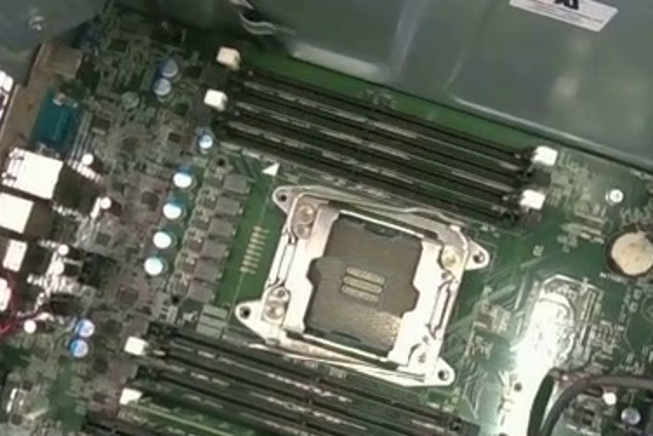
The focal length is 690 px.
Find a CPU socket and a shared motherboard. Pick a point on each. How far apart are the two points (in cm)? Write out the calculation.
CPU socket: pixel (360, 296), depth ≈ 31.3 cm
Shared motherboard: pixel (297, 287), depth ≈ 30.9 cm
Gap in the image plane ≈ 2.9 cm
Depth gap = 31.3 - 30.9 = 0.4 cm
Total distance = √(gap in the image plane² + depth gap²) = √(2.9² + 0.4²) = 2.9 cm
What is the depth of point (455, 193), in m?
0.32
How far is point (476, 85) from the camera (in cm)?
29.3
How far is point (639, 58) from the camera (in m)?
0.23
